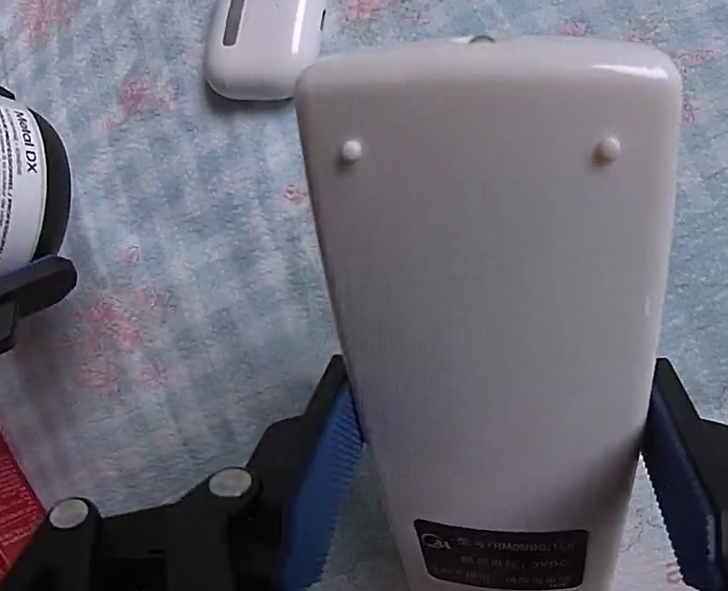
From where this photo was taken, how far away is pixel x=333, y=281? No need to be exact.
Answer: About 10 centimetres from the camera.
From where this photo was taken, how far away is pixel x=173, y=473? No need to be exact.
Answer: About 21 centimetres from the camera.
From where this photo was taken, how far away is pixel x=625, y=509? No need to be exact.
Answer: About 11 centimetres from the camera.
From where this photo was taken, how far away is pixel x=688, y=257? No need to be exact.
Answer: About 17 centimetres from the camera.
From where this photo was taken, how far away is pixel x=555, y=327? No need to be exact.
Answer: About 9 centimetres from the camera.
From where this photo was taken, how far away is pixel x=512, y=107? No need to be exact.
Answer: About 7 centimetres from the camera.
